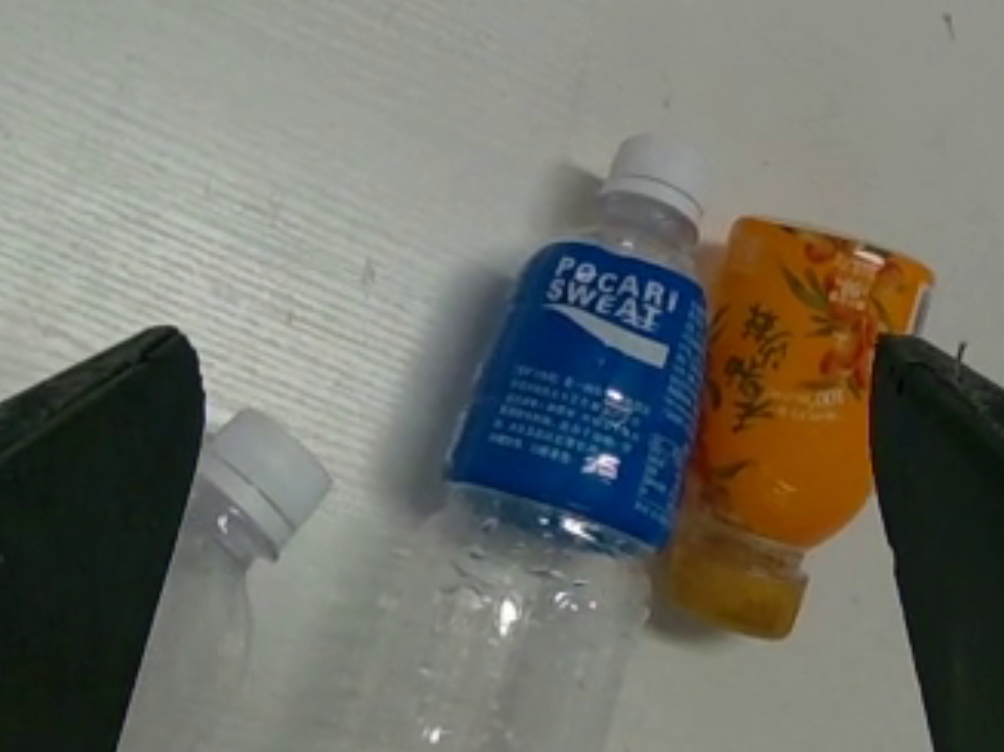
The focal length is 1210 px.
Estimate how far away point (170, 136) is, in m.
0.327
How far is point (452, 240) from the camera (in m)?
0.360
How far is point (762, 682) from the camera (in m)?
0.383
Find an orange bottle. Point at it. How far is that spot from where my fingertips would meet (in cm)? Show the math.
Where the fingertips would meet: at (529, 362), depth ≈ 14.9 cm
Orange bottle: at (802, 299), depth ≈ 33.8 cm
Forward = object depth − fingertip depth = 33.8 − 14.9 = 18.9 cm
Right of the fingertips ≈ 7.0 cm
Down from the fingertips ≈ 0.4 cm
Distance = √(forward² + right² + down²) = √(18.9² + 7.0² + 0.4²) = 20.2 cm
